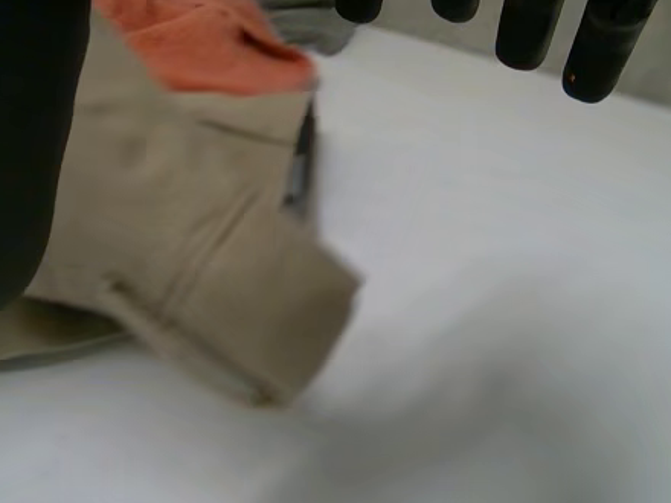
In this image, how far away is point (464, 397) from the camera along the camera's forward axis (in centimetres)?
24.9

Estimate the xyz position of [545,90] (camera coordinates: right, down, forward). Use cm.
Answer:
(21.6, -16.6, 61.3)

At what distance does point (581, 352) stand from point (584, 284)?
0.183ft

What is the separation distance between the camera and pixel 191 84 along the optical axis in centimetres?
48.8

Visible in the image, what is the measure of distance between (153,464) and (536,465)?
0.139 meters

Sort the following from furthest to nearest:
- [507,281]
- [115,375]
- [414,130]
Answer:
[414,130]
[507,281]
[115,375]

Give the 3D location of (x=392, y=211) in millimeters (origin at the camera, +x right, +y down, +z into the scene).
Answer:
(35, -25, 373)

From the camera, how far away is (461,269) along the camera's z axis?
1.064 feet

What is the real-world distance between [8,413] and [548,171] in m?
0.367

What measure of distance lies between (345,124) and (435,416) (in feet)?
0.987

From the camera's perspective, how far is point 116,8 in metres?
0.558

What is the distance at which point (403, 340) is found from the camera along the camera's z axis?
276mm

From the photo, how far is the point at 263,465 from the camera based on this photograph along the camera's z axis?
0.714ft

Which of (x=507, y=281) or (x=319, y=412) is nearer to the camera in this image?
(x=319, y=412)

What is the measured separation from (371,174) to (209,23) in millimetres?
259

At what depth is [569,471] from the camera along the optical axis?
0.221m

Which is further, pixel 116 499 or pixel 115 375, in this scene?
pixel 115 375

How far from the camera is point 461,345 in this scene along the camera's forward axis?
275mm

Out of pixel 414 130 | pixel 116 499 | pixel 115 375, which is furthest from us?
pixel 414 130

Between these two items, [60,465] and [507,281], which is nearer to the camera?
[60,465]

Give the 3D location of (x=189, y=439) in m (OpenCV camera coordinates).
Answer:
(-0.054, 0.070, 0.225)

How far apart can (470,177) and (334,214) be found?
0.370 ft

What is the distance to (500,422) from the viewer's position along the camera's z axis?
0.783 feet
